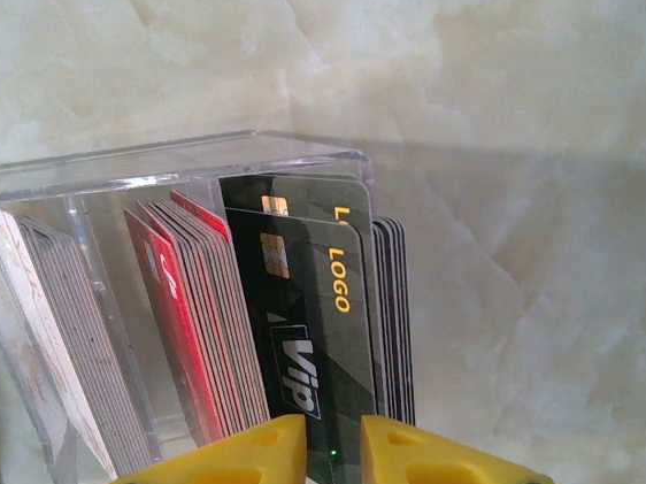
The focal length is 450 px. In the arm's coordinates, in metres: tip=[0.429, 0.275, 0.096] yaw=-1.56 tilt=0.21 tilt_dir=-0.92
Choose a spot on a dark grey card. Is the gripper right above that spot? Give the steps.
Dark grey card: at (310, 314)
Going straight down, the gripper lands at: (323, 391)
Gap right in the picture ≈ -0.003 m
Gap up in the picture ≈ 0.019 m
Picture right, in the arm's axes = (cos(yaw), sin(yaw)) = (cos(-1.56), sin(-1.56)) = (0.011, -1.000)
Picture up, in the arm's axes = (-sin(yaw), cos(yaw)) = (1.000, 0.011)
Move = gap right * picture right + gap up * picture up = -0.003 * (0.011, -1.000) + 0.019 * (1.000, 0.011) = (0.019, 0.003) m
Goal = tip + move = (0.429, 0.275) + (0.019, 0.003) = (0.448, 0.278) m
Distance to move = sqrt(0.019^2 + 0.003^2) = 0.019 m
Lined up (within 0.02 m)? 0.019 < 0.02, so yes
